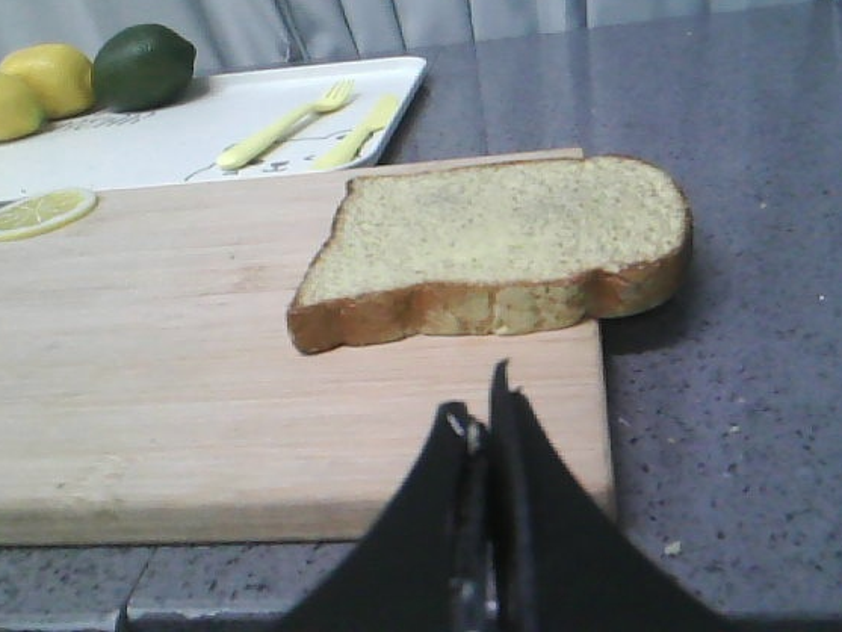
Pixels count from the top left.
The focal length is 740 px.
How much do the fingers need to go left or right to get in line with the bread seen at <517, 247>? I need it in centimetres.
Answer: 1.4 right
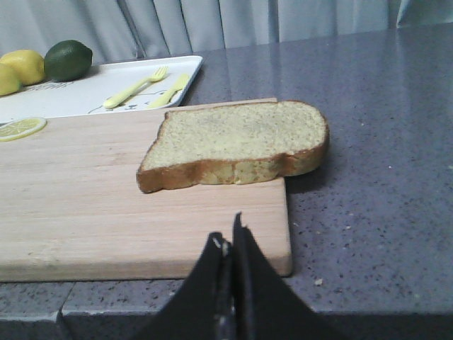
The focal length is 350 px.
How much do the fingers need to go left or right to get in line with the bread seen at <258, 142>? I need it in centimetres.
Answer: 2.4 right
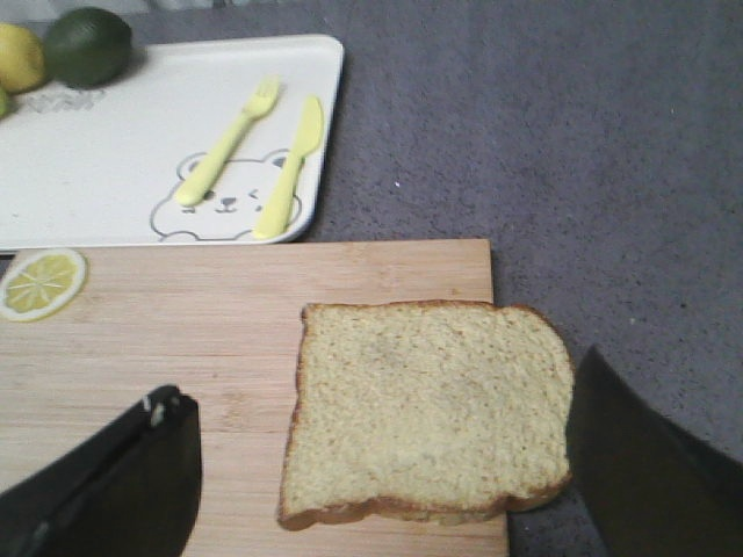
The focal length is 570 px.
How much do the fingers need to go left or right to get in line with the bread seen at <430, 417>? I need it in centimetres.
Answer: 2.8 right
